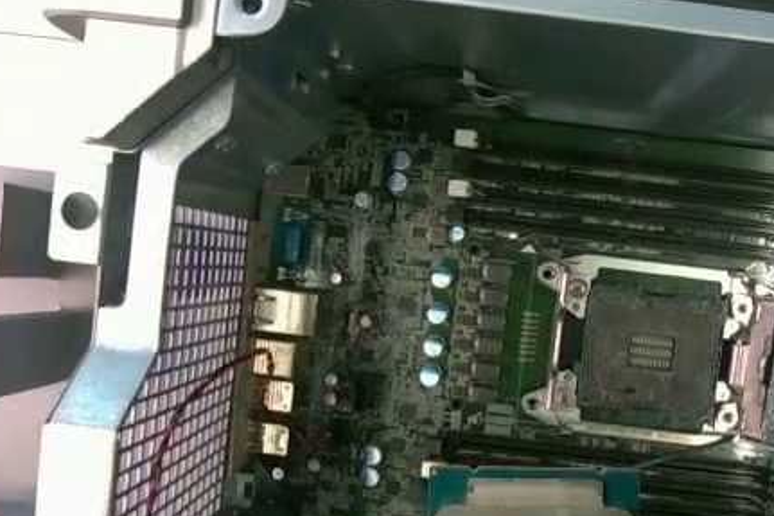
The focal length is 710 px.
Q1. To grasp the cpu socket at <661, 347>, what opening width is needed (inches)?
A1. Close to 3.6 inches.

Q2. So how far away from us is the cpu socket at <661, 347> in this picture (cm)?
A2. Somewhere near 30.4 centimetres.

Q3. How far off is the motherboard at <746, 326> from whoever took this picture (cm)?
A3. Roughly 30.0 centimetres from the viewpoint.

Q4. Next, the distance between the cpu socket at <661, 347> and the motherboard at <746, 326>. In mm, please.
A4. That's roughly 36 millimetres.

